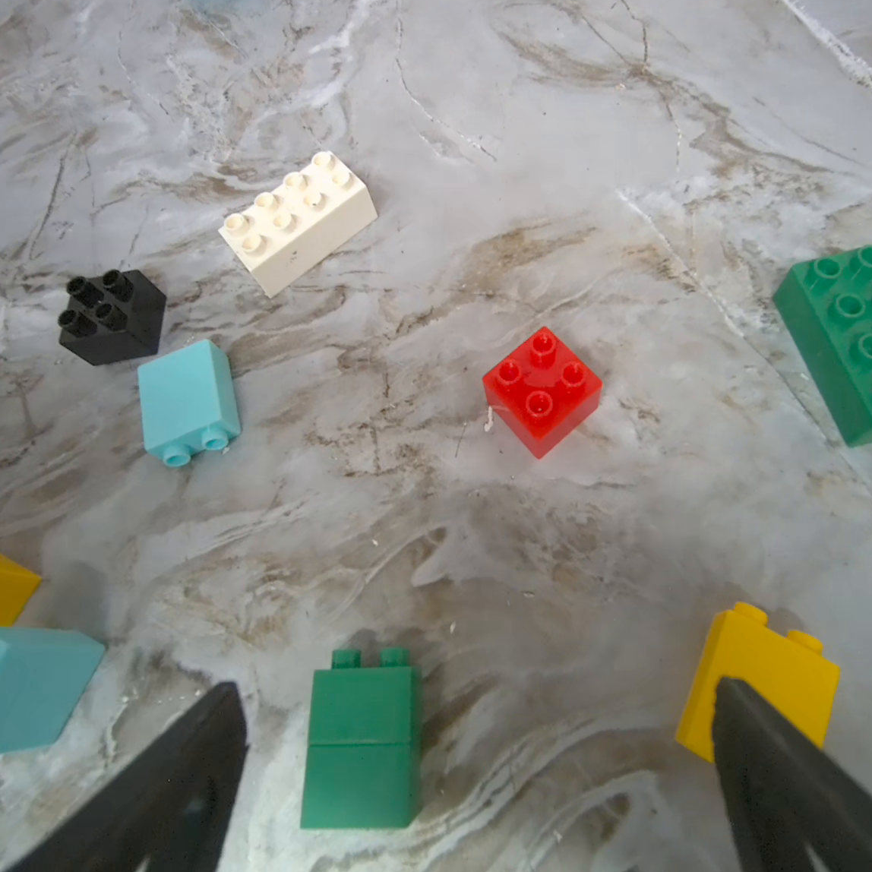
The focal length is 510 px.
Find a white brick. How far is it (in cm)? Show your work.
Position in the image: (301, 222)
Edges: (242, 262), (356, 176)
Size in pixels = sqrt((356 - 242)**2 + (262 - 176)**2) = 143 px
True size ~ 6.3 cm
Depth = focal length * true size / size in pixels = 510 * 6.3 / 143 = 22.5 cm
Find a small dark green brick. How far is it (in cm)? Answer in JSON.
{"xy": [360, 742], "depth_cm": 15.1}
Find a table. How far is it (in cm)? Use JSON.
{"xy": [630, 83], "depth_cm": 26.6}
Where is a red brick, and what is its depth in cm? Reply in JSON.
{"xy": [540, 392], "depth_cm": 17.9}
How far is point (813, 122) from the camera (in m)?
0.242
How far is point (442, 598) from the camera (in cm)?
17.9
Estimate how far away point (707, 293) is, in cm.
21.3
